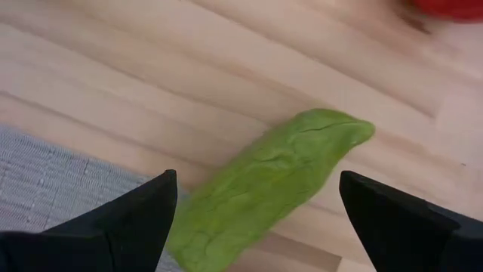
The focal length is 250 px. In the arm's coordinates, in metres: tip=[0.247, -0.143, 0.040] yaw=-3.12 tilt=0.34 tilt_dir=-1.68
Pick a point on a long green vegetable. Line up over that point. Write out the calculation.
Long green vegetable: pixel (264, 185)
Spot straight below the gripper: (256, 169)
Error right in the image ≈ 0.005 m
Error up in the image ≈ -0.010 m
Image right, in the arm's axes = (cos(yaw), sin(yaw)) = (cos(-3.12), sin(-3.12)) = (-1.000, -0.022)
Image up, in the arm's axes = (-sin(yaw), cos(yaw)) = (0.022, -1.000)
Move = error right * image right + error up * image up = 0.005 * (-1.000, -0.022) + (-0.010) * (0.022, -1.000) = (-0.005, 0.010) m
Target = tip + move = (0.247, -0.143) + (-0.005, 0.010) = (0.242, -0.133) m
Distance to move = sqrt((-0.005)^2 + 0.010^2) = 0.011 m
Lined up before the move (within 0.02 m)? 0.011 < 0.02, so yes
